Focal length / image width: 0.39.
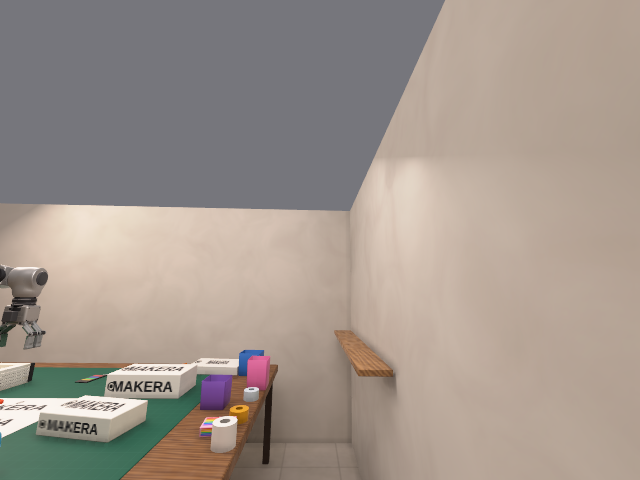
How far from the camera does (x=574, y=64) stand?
0.404 metres

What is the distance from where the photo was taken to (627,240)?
332mm

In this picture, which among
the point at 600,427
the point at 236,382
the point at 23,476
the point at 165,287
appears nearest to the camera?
the point at 600,427

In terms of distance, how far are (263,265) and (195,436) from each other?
1.702 metres

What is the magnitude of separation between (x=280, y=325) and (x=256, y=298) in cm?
35.6

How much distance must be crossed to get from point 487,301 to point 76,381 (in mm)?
2456

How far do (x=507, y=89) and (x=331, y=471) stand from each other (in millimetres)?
2582

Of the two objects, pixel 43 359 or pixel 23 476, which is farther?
pixel 43 359

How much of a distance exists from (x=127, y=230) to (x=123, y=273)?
17.36 inches

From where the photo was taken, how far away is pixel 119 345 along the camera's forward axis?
2570 millimetres

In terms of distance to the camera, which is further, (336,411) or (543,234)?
(336,411)

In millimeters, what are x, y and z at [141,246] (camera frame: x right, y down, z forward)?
(-1819, 66, 2760)

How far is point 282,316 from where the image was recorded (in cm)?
266.3

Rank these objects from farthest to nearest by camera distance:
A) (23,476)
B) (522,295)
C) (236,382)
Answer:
(236,382)
(23,476)
(522,295)

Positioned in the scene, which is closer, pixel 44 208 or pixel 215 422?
pixel 215 422

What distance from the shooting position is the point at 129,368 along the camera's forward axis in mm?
1684

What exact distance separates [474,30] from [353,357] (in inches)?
55.75

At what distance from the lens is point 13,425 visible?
1.214 metres

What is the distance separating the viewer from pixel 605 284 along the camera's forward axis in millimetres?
356

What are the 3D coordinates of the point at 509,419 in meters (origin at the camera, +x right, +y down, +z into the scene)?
(0.365, 0.346, 0.522)

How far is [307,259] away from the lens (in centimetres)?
278.0

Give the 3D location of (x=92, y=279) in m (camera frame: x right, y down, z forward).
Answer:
(-2.253, 0.391, 2.683)

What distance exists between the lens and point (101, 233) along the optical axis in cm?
277.5
